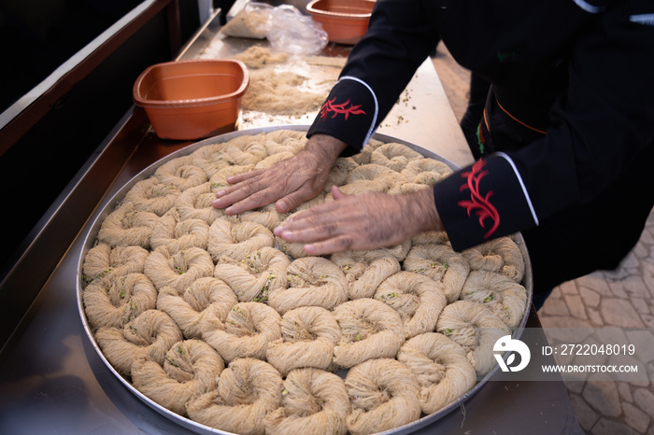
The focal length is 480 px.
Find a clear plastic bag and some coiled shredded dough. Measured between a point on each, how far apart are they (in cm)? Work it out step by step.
Clear plastic bag: at (294, 32), depth ≈ 126.7 cm
Coiled shredded dough: at (178, 374), depth ≈ 50.9 cm
Difference in the image plane ≈ 66.2 cm
Depth difference = 126.7 - 50.9 = 75.8 cm
Straight-line distance = √(difference in the image plane² + depth difference²) = √(66.2² + 75.8²) = 100.6 cm
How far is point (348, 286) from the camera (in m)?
0.60
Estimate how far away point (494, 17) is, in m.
0.61
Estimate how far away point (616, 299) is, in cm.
137.8
